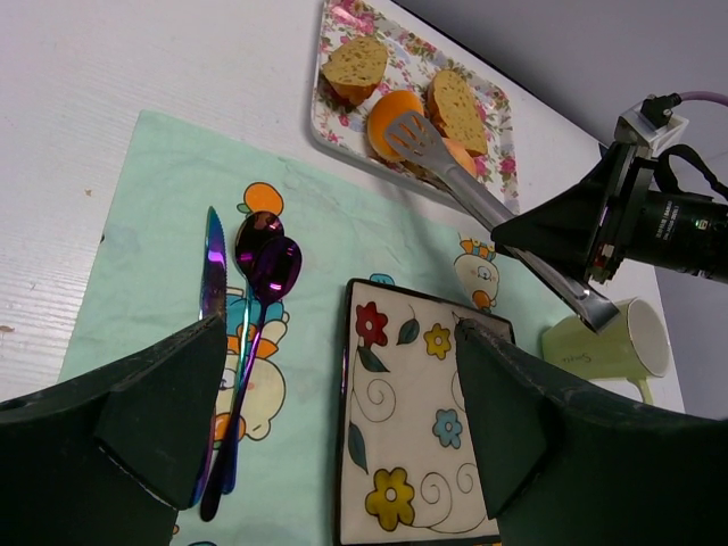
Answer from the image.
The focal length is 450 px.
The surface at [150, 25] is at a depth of 377mm.
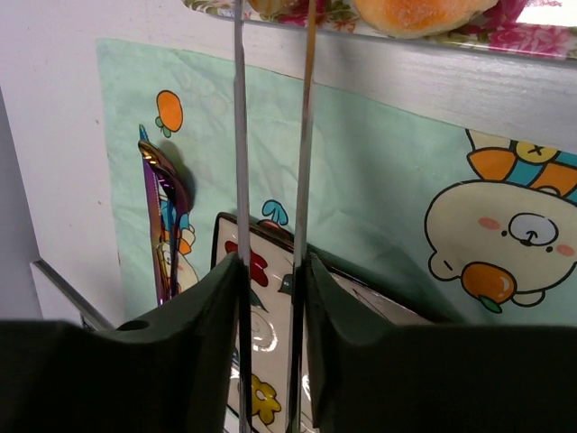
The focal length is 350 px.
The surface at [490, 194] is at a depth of 170mm.
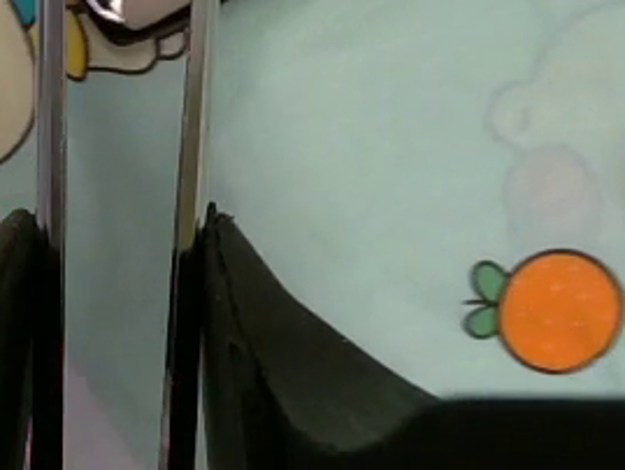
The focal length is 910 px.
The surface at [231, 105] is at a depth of 239mm.
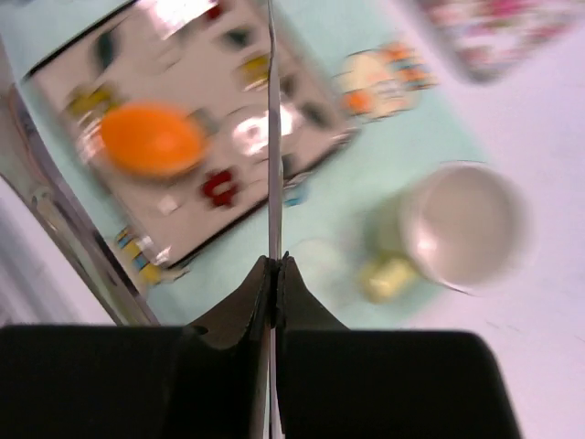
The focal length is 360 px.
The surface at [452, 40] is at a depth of 350mm.
